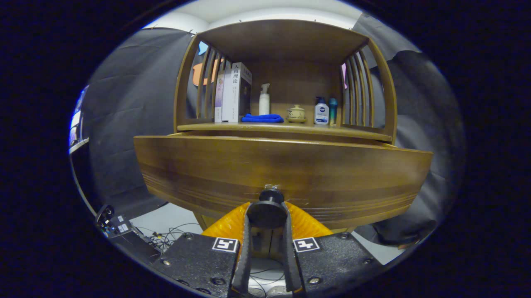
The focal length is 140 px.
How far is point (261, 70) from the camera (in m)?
0.536
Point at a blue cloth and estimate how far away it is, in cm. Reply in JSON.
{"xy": [274, 118], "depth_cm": 45.4}
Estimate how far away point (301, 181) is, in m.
0.140
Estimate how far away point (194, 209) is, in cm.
18.3
